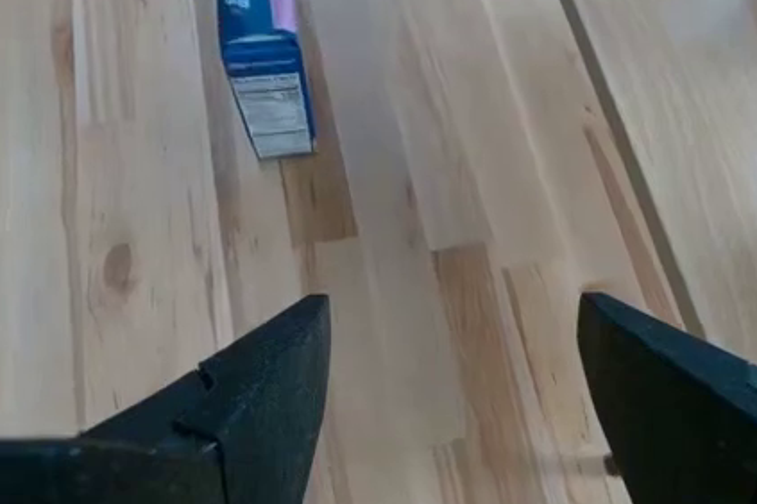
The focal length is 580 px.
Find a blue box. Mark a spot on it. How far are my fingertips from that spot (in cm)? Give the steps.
Where the fingertips would meet: at (462, 316), depth ≈ 10.9 cm
Blue box: at (262, 56), depth ≈ 29.5 cm
Forward = object depth - fingertip depth = 29.5 - 10.9 = 18.6 cm
Right of the fingertips ≈ -8.4 cm
Down from the fingertips ≈ -10.1 cm
Straight-line distance = sqrt(forward^2 + right^2 + down^2) = sqrt(18.6^2 + (-8.4)^2 + (-10.1)^2) = 22.8 cm
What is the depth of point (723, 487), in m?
0.065
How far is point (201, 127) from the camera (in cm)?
40.8
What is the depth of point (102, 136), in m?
0.399
